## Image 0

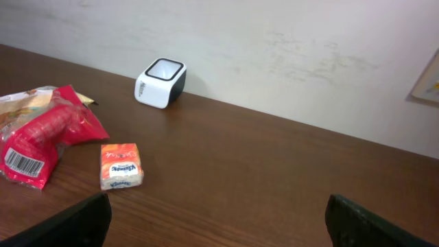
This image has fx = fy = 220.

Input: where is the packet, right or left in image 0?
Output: left
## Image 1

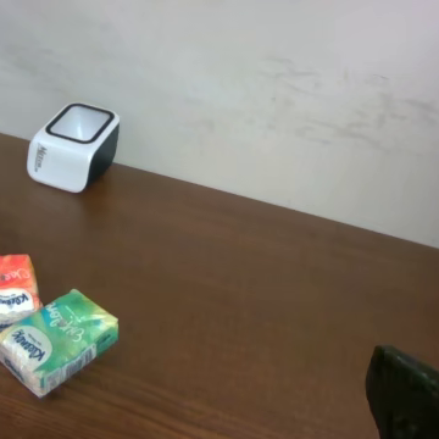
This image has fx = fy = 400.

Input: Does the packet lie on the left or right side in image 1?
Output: left
